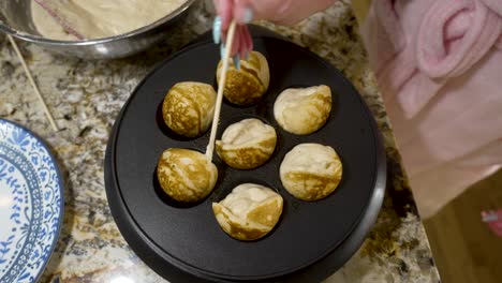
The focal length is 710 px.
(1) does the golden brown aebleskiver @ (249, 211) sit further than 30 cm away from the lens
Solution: Yes
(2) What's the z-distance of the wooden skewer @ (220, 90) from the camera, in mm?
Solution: About 582 mm from the camera.
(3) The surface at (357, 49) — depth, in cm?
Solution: The camera is 75.4 cm from the surface at (357, 49).
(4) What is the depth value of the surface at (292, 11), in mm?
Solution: About 656 mm.
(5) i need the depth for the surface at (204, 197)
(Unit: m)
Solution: Roughly 0.614 m.
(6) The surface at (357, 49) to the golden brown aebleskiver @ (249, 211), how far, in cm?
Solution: Roughly 25.7 cm.
